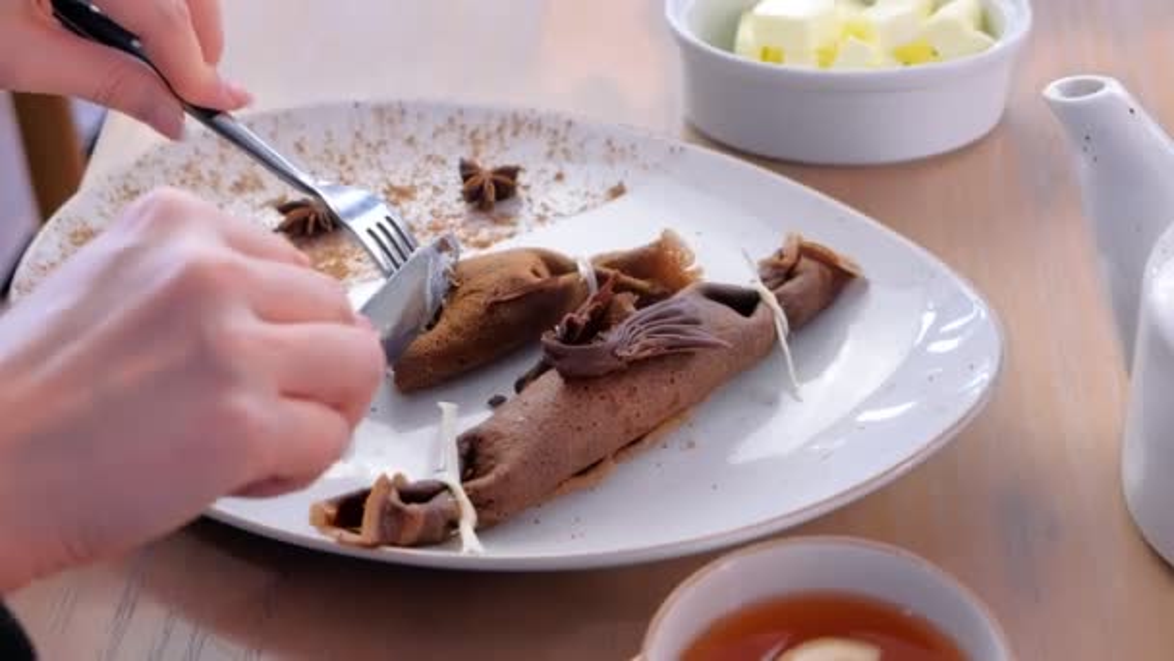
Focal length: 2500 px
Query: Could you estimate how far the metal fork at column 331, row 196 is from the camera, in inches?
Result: 32.5 inches
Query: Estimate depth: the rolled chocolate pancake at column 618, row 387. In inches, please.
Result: 27.7 inches
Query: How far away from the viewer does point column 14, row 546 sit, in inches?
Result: 20.7 inches
